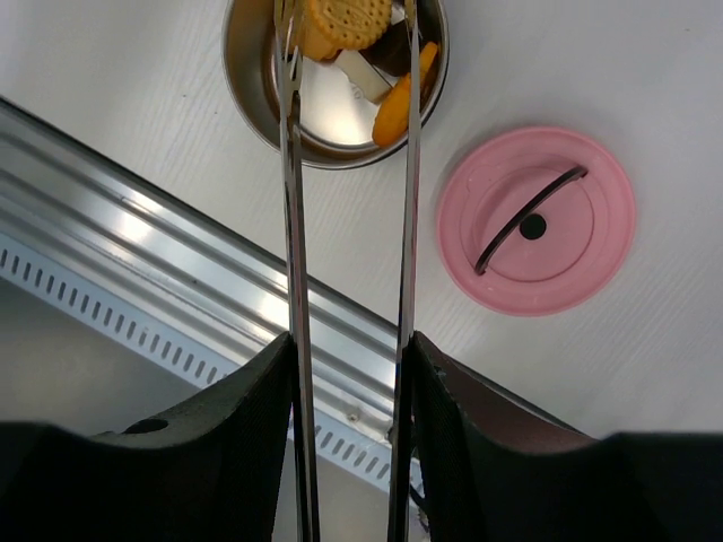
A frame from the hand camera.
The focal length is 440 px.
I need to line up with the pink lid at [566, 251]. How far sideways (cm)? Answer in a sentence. With respect to the gripper tips, the lateral displacement of the pink lid at [566, 251] is 13.6cm to the right.
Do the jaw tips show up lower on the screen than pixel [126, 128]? Yes.
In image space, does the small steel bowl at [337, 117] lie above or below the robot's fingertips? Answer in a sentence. In the photo, the small steel bowl at [337, 117] is above the robot's fingertips.
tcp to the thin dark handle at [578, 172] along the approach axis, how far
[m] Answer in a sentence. Counting only the direction the gripper points, the thin dark handle at [578, 172] is ahead of the jaw tips by 0.132m.
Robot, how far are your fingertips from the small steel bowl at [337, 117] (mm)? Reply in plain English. Straight-line range from the fingertips to the small steel bowl at [337, 117]: 187mm.
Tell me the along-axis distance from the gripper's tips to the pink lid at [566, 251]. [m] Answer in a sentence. Moving straight along its axis, the tool tip reaches the level of the pink lid at [566, 251] after 0.113m.
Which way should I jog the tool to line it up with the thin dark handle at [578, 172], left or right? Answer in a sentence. Relative to my fingers, the thin dark handle at [578, 172] is on my right.
